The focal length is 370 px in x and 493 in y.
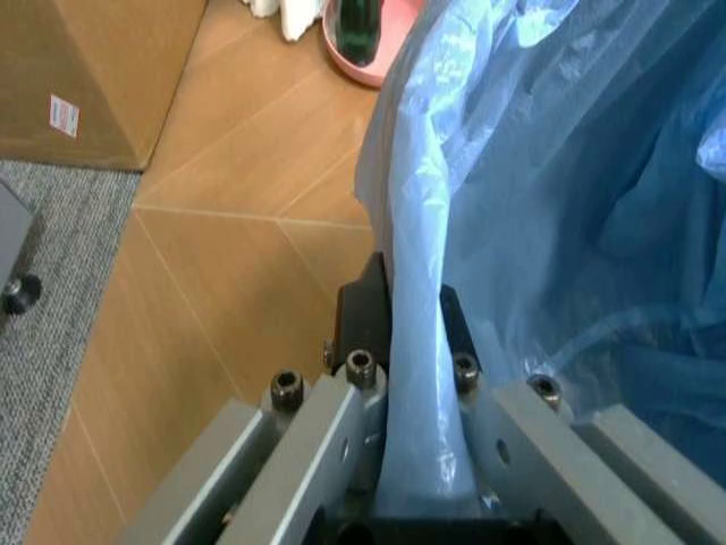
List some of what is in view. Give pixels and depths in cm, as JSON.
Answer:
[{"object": "crinkled light-blue bag", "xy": [545, 170], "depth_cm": 20.4}]

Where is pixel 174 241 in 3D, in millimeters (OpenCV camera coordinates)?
(-246, -33, 484)

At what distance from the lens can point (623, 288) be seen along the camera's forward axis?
235 millimetres

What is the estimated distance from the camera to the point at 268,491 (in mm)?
65

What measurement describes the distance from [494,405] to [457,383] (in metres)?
0.013

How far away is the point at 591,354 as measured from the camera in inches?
9.73

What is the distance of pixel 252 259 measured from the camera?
1.581ft

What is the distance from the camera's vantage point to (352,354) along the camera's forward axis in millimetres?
96

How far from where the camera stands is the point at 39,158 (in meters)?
0.497

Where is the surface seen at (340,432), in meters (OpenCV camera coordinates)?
(-0.004, 0.025, 0.079)

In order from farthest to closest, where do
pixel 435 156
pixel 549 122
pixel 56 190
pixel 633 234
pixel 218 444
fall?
1. pixel 56 190
2. pixel 633 234
3. pixel 549 122
4. pixel 435 156
5. pixel 218 444

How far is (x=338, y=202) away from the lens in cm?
52.3

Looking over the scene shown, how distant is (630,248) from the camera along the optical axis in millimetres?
224

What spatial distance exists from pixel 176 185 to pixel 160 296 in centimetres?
13.1

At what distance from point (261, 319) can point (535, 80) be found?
0.363 m

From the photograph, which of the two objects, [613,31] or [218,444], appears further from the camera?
[613,31]

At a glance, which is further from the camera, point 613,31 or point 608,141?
point 608,141
